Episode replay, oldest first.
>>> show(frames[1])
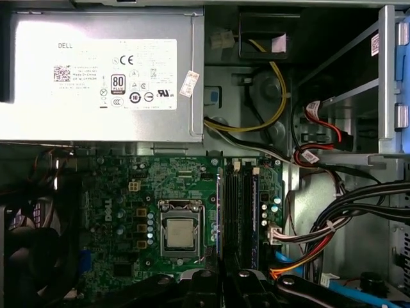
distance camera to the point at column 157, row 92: 6.0 inches.
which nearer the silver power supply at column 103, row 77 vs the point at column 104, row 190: The silver power supply at column 103, row 77.
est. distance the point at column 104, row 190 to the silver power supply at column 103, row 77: 6.9 inches.
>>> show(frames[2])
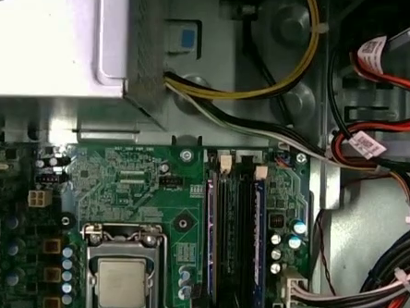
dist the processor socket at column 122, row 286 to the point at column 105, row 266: 0.6 inches.
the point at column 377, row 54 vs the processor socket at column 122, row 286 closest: The point at column 377, row 54.
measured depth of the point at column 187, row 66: 9.6 inches.
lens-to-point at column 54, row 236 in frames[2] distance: 8.9 inches.
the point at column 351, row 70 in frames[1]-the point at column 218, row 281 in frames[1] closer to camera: The point at column 218, row 281 in frames[1].
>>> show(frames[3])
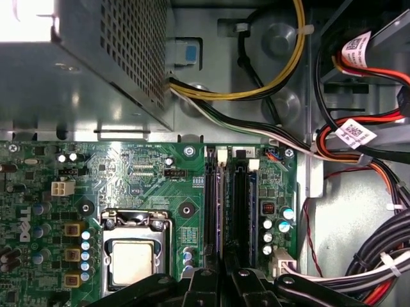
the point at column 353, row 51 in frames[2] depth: 7.5 inches.
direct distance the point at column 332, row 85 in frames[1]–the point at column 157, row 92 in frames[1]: 6.3 inches.
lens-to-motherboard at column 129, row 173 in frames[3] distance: 7.4 inches.
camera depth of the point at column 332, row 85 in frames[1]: 8.8 inches.
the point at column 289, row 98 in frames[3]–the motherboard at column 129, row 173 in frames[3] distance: 5.3 inches.
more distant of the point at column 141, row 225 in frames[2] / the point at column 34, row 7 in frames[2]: The point at column 141, row 225 in frames[2].
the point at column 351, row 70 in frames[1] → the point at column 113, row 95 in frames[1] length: 6.8 inches.
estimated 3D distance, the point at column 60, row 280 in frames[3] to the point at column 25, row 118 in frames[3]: 4.8 inches.
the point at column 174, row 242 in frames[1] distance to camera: 11.4 inches.
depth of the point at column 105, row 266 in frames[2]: 8.8 inches.
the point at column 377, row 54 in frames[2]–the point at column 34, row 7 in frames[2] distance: 5.9 inches.
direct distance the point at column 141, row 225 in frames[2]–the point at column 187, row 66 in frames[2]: 4.3 inches.
